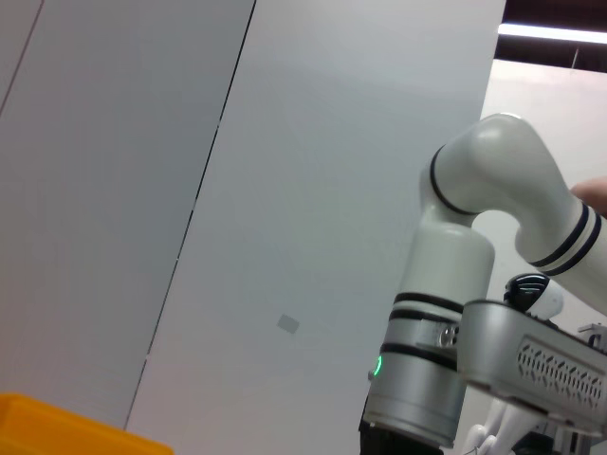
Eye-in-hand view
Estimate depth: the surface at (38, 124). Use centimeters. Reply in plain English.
From where the picture was taken, the surface at (38, 124) is about 58.0 centimeters away.
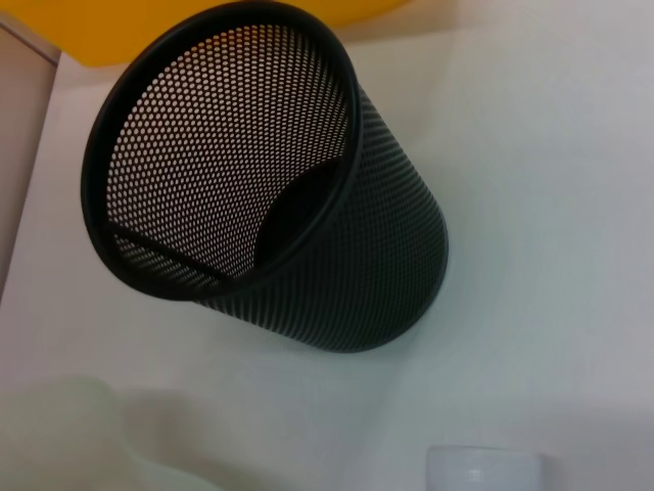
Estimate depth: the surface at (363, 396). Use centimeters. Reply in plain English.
From where the picture was taken, the surface at (363, 396) is about 23.1 centimeters away.
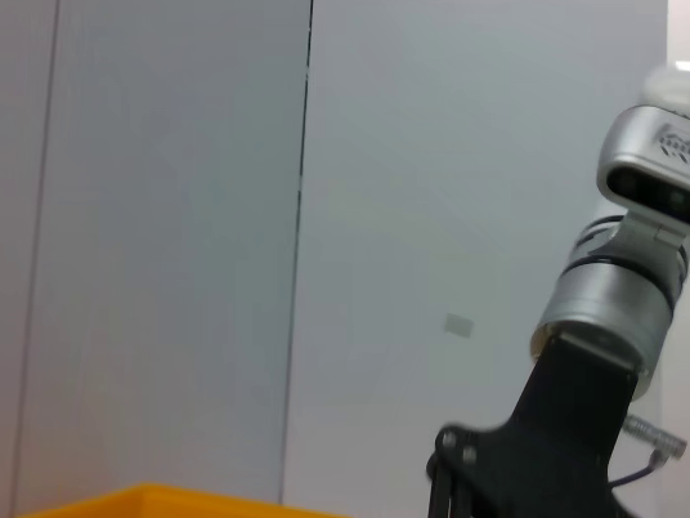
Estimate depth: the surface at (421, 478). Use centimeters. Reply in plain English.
From where the picture was taken, the surface at (421, 478) is about 86.4 centimeters away.
